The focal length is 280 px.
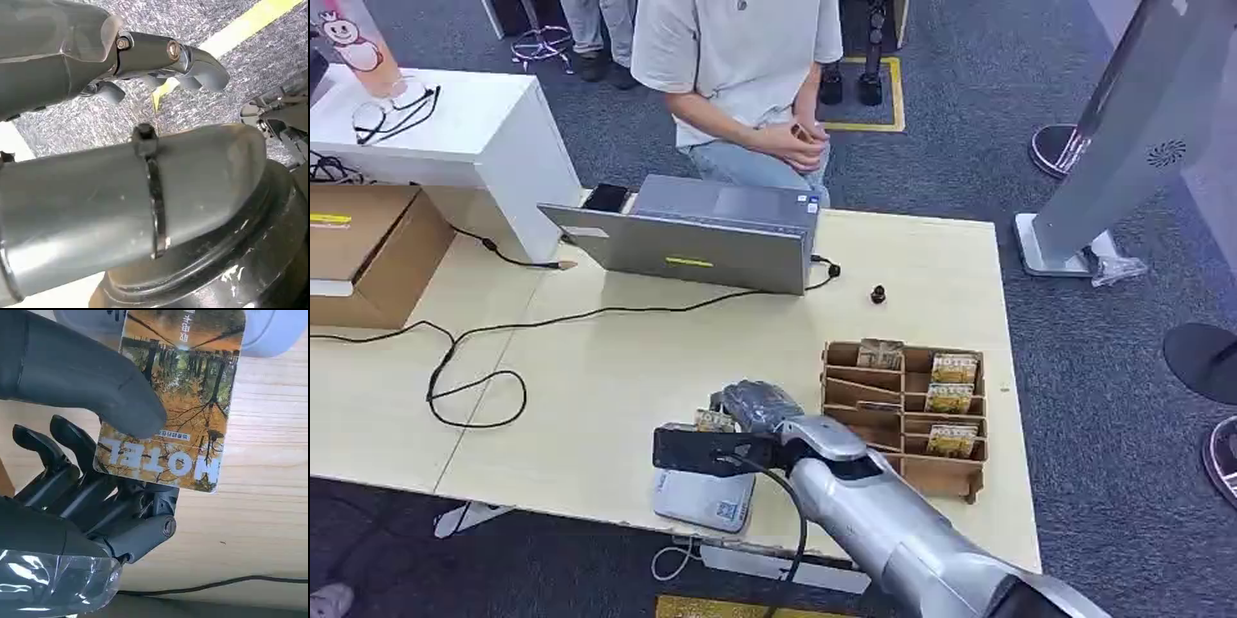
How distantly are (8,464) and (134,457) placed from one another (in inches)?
6.50

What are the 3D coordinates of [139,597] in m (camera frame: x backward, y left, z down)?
(-0.349, 0.019, 0.169)

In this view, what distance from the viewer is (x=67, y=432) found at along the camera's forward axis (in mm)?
150

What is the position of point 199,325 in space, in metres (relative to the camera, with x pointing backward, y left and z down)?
(-0.121, -0.020, -0.061)

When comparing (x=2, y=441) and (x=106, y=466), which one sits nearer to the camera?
(x=106, y=466)

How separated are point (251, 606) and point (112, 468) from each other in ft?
1.038

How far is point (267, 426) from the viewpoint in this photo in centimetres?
19.4

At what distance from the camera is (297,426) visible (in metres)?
0.193

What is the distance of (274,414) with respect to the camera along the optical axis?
7.40 inches

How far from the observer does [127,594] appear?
35.1 cm

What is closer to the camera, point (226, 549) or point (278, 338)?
point (278, 338)

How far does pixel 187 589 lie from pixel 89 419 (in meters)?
0.240

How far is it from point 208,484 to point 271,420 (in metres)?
0.100

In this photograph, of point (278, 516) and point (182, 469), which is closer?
point (182, 469)

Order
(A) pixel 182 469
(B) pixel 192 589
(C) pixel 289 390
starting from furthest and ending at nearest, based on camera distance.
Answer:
(B) pixel 192 589, (C) pixel 289 390, (A) pixel 182 469

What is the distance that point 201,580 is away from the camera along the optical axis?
32.4cm

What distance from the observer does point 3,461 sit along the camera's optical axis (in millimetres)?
236

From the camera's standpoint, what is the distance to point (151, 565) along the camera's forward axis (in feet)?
1.020

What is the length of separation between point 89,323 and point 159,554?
23.6 centimetres

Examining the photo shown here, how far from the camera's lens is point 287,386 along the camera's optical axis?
176 millimetres

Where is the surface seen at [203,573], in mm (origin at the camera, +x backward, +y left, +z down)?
(-314, -56, 125)

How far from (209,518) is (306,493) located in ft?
0.278

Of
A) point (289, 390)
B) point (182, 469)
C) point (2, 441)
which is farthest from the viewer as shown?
point (2, 441)
